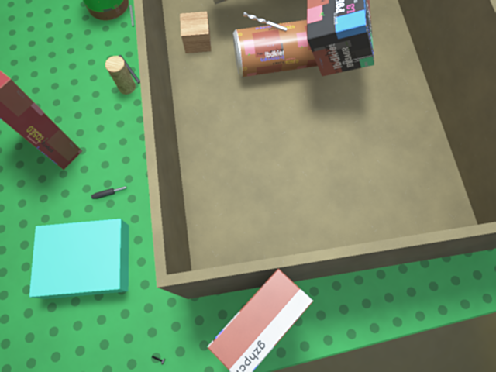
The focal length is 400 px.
Of the spot at pixel (304, 202) and the spot at pixel (248, 371), the camera is closer to the spot at pixel (248, 371).
Between the cylinder at pixel (120, 74) and the plug at pixel (106, 192), the distance is 166 mm.
From the viewpoint of this photo, the cube at pixel (195, 32) is 589 mm away.
